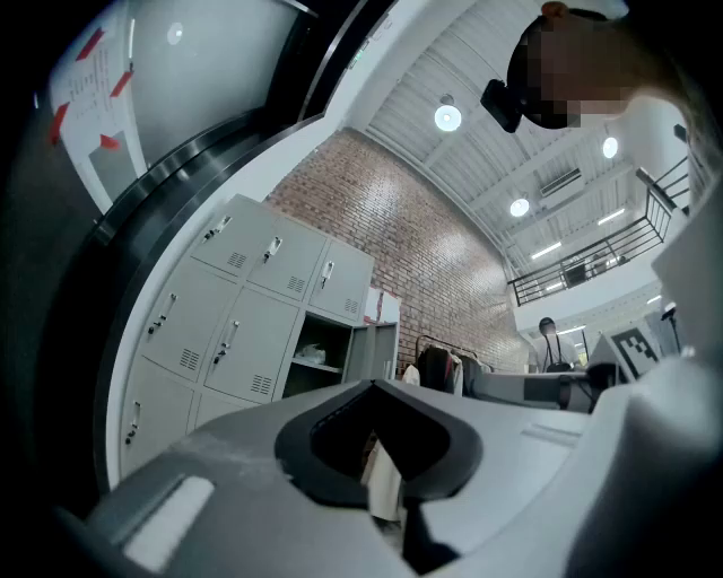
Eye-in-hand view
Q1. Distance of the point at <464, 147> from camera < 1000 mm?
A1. No

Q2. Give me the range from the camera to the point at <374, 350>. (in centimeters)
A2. 68.2 cm

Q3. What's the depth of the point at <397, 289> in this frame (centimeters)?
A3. 161.3 cm

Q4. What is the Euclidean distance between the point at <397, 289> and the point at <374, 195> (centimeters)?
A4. 130.4 cm

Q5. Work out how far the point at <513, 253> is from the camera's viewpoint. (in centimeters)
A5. 403.9 cm

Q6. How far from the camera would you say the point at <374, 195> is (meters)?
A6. 2.036 m

